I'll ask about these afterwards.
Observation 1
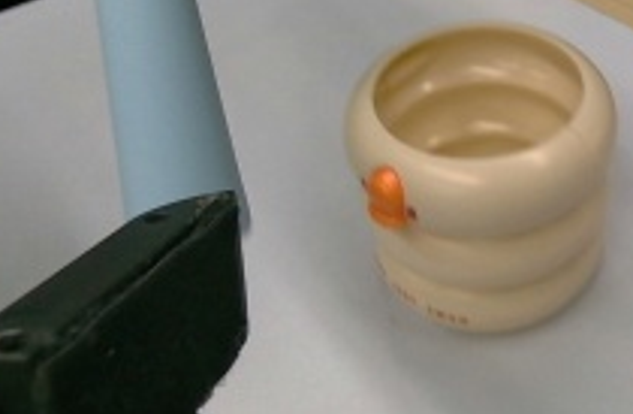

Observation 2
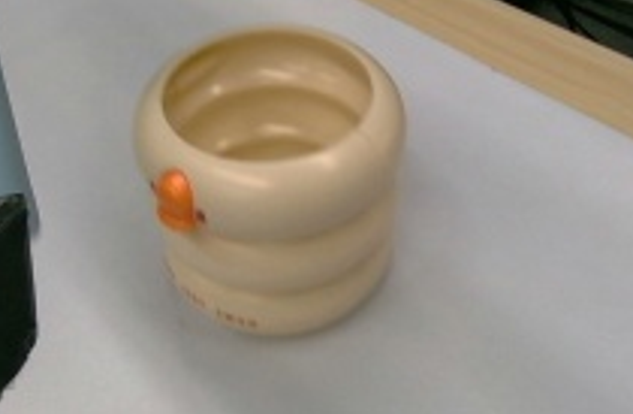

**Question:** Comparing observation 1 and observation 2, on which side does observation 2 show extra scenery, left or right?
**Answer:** right

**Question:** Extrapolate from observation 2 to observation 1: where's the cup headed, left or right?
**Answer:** right

